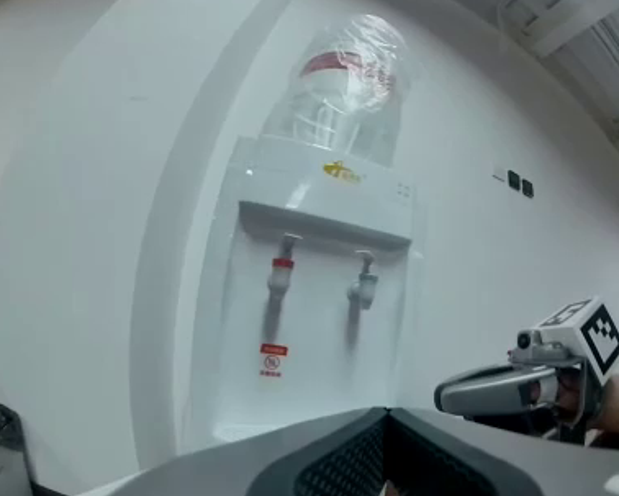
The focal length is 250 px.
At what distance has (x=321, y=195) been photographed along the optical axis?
34.6 cm

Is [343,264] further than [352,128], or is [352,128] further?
[352,128]

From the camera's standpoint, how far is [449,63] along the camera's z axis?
1128 millimetres

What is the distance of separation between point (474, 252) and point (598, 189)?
183.7cm

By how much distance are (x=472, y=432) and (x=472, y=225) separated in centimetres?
110.5

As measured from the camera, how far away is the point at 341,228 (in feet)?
1.163

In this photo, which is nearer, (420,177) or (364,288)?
(364,288)

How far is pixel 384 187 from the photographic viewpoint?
1.198 feet

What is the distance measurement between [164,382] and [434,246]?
1016 mm

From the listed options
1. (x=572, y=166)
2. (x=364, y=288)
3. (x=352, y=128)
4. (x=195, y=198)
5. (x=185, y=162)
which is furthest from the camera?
(x=572, y=166)

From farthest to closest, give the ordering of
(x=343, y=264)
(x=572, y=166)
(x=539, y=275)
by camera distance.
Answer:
(x=572, y=166) > (x=539, y=275) > (x=343, y=264)

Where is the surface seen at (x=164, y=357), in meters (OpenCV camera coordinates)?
(-0.413, 0.281, 0.629)

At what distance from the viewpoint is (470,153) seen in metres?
1.011

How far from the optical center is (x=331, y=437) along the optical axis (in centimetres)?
7.1

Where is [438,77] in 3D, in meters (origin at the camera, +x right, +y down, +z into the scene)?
(0.607, -0.935, 1.083)

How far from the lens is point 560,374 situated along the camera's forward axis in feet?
0.404

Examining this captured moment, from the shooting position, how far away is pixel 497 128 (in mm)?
1083

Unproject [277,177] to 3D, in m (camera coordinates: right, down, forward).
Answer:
(-0.044, -0.095, 0.343)

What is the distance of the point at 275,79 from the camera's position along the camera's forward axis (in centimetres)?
92.1

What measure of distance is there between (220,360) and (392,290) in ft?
0.865

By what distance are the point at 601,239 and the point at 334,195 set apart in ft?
7.706

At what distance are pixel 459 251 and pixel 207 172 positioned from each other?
979 mm
